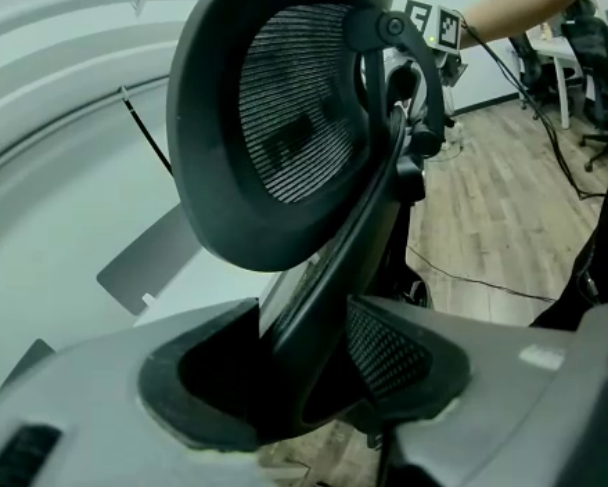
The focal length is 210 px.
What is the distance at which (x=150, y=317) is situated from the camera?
0.78 meters

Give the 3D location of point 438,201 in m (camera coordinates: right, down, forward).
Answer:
(1.061, -0.295, 1.470)

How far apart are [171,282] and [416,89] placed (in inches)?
45.32

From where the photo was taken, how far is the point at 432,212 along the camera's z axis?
1429 mm

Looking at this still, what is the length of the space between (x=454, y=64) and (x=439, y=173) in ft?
5.96

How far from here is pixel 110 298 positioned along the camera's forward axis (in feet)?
2.50

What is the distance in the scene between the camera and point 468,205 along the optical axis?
1278 millimetres

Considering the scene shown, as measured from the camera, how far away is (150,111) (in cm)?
92.0

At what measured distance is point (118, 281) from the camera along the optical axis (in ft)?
2.58

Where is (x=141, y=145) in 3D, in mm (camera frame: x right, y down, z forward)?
(-941, -525, 921)

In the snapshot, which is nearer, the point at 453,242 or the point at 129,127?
the point at 129,127

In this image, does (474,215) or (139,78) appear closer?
(139,78)

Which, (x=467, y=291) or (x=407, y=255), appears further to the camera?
(x=407, y=255)

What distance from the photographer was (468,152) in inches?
64.06

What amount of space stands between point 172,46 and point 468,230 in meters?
2.23

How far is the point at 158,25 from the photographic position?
0.62 m

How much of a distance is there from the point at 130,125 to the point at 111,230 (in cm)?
61.3
